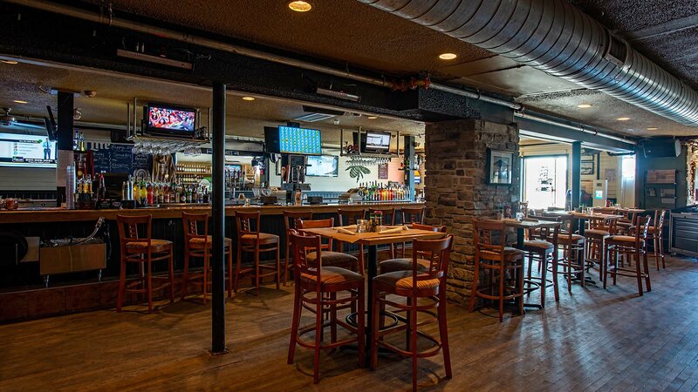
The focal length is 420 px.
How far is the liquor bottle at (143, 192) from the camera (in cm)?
648.8
